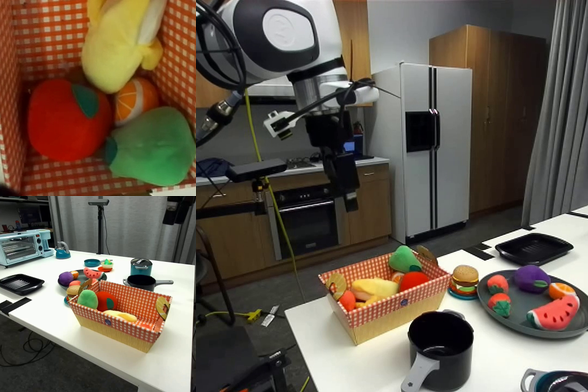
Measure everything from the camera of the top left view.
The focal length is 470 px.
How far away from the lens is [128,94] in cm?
47.0

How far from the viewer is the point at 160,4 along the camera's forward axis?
1.349ft

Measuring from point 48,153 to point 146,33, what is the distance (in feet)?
0.475

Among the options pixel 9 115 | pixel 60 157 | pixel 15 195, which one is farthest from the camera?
pixel 60 157

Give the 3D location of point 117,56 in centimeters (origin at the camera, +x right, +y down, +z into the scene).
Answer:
(1.6, -3.7, 42.2)

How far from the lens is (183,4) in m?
0.408

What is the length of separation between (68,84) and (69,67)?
4.7 centimetres

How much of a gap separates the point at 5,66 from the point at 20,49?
2.28 inches

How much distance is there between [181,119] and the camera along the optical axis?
43.6cm

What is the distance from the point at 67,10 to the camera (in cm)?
45.1

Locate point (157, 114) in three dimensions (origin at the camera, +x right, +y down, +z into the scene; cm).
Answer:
(5.0, 1.4, 43.7)

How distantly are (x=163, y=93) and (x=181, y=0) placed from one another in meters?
0.105

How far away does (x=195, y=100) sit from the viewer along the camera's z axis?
43.0 centimetres

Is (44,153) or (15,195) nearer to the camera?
(15,195)

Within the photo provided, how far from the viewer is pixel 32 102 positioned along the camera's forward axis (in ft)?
1.453

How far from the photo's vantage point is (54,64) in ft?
1.578

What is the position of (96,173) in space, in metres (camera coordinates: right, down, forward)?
(-0.003, 0.073, 0.472)

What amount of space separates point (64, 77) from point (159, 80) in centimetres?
9.2

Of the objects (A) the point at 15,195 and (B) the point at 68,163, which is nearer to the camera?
(A) the point at 15,195

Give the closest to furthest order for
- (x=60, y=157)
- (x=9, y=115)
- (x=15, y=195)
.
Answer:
(x=15, y=195) → (x=9, y=115) → (x=60, y=157)

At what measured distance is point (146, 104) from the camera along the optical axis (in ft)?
1.537

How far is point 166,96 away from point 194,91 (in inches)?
1.97

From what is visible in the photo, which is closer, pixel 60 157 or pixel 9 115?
pixel 9 115
